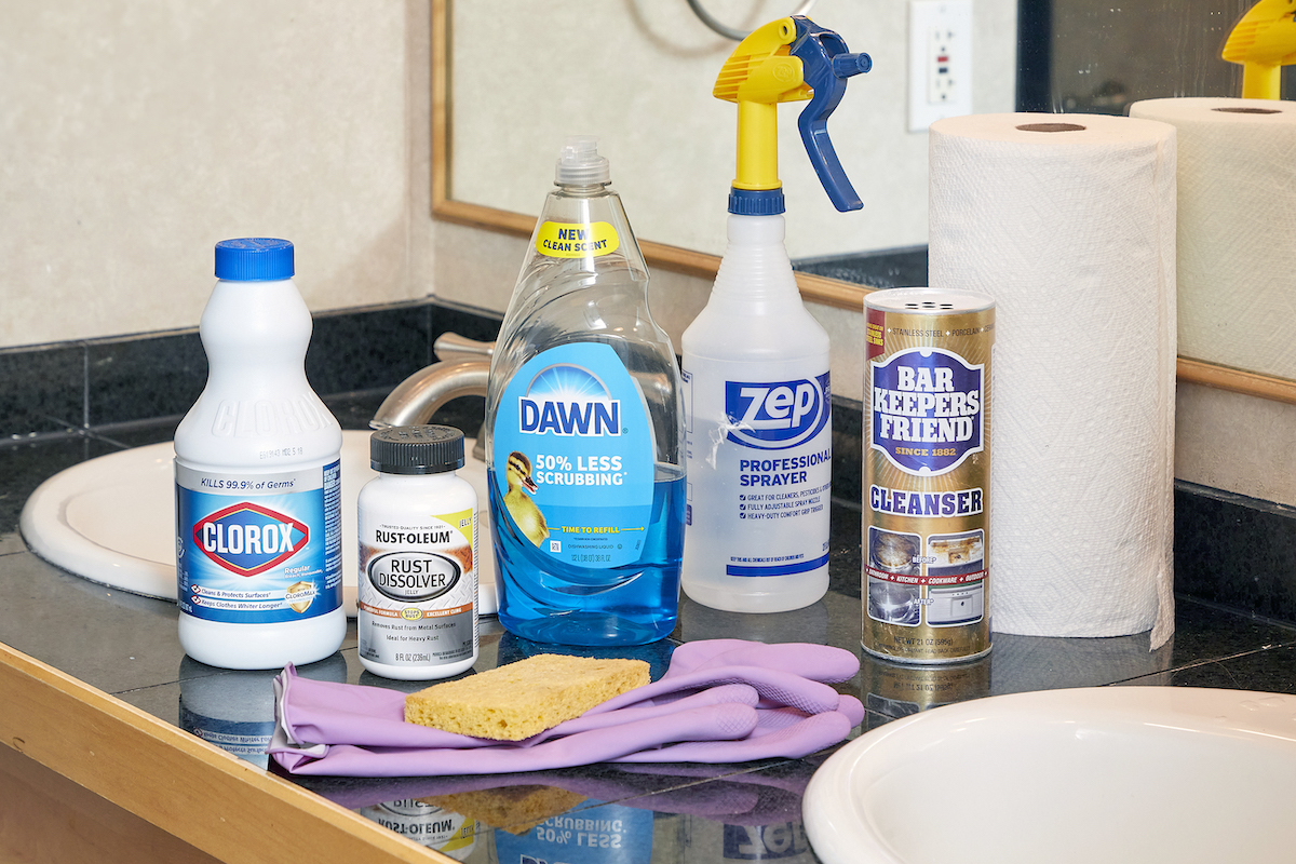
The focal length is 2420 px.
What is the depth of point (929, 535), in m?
1.239
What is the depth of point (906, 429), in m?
1.233
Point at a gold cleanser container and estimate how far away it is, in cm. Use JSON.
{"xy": [926, 474], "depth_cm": 123.5}
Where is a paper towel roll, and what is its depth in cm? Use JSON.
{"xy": [1069, 359], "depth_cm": 126.5}
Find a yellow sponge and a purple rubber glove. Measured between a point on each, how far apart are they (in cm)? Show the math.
Yellow sponge: pixel (523, 696), depth ≈ 115.3 cm
Purple rubber glove: pixel (616, 728), depth ≈ 114.6 cm
Gap across the image ≈ 4.7 cm
Depth gap = 115.3 − 114.6 = 0.7 cm
Total distance = √(gap across the image² + depth gap²) = √(4.7² + 0.7²) = 4.8 cm
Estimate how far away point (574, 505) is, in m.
1.270
